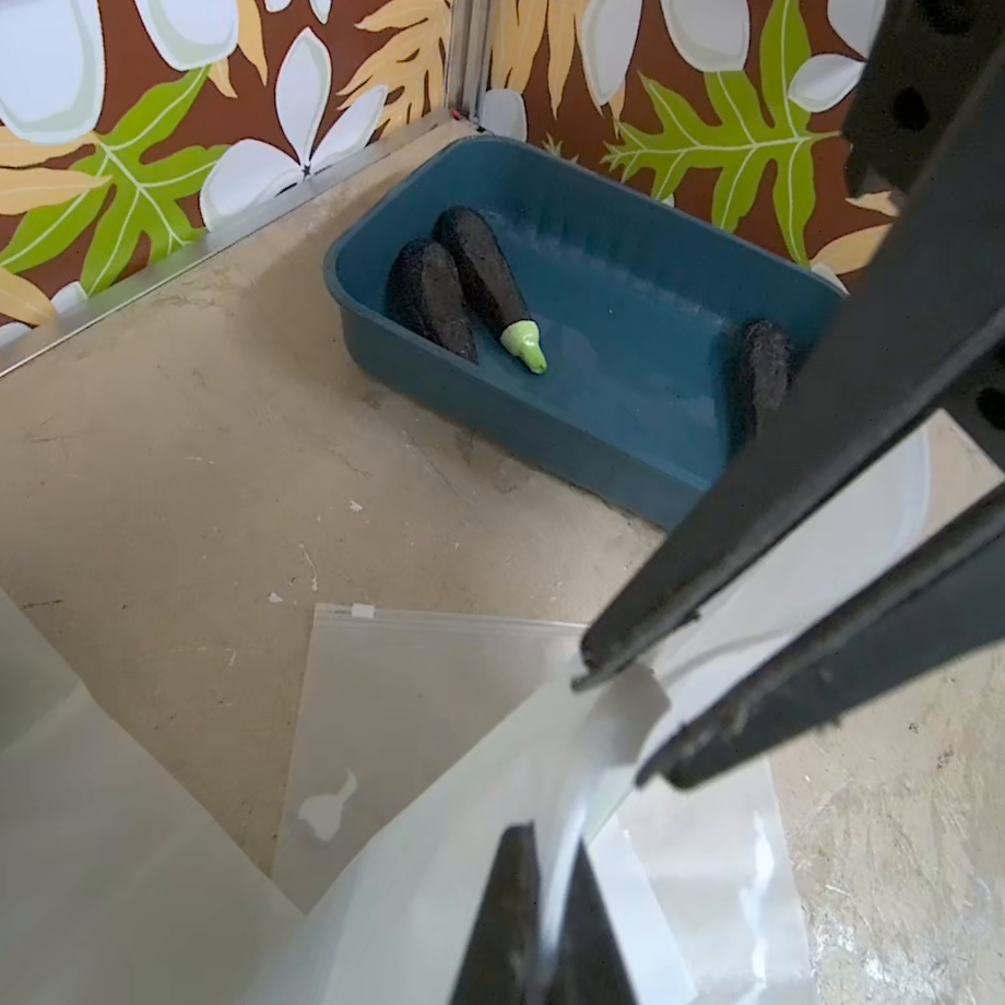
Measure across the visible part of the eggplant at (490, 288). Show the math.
Physical size ~ 14.4 cm
Edge pixels: (451, 209), (532, 371)
Size in the image = sqrt((532 - 451)**2 + (371 - 209)**2) = 181 px
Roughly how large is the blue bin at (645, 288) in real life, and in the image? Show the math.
Physical size ~ 29.8 cm
Edge pixels: (365, 217), (729, 396)
Size in the image = sqrt((729 - 365)**2 + (396 - 217)**2) = 406 px
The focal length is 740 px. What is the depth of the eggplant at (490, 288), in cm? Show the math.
Distance from the camera = focal length * physical size / size in the image = 740 * 14.4 / 181 = 58.9 cm
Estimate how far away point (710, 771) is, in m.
0.079
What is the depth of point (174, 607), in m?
0.388
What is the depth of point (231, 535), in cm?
42.0
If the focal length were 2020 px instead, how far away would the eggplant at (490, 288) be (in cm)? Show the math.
Distance from the camera = focal length * physical size / size in the image = 2020 * 14.4 / 181 = 160.7 cm
